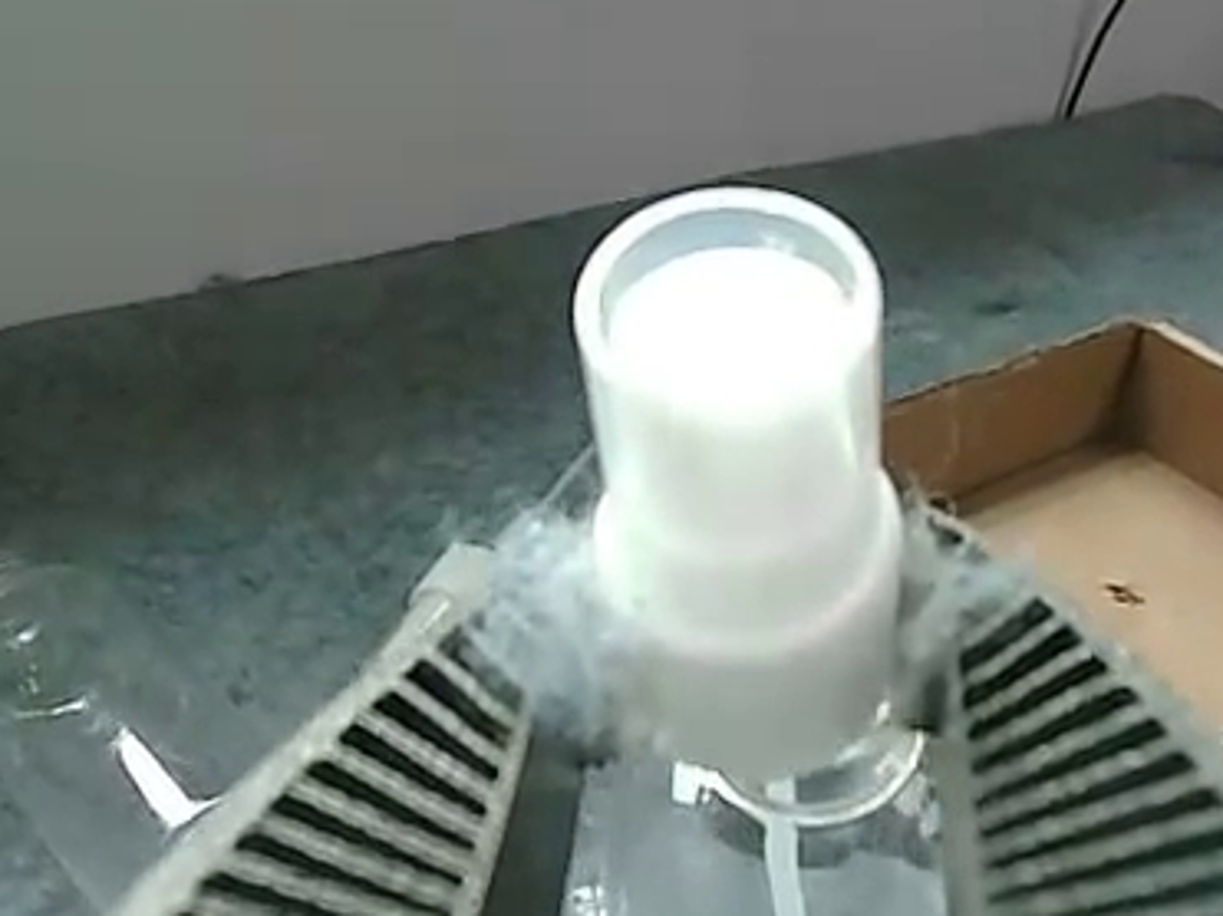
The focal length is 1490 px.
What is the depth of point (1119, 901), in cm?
8.6
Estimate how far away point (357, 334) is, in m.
0.50
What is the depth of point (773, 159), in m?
0.65
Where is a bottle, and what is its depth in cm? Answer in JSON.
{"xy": [70, 693], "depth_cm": 35.3}
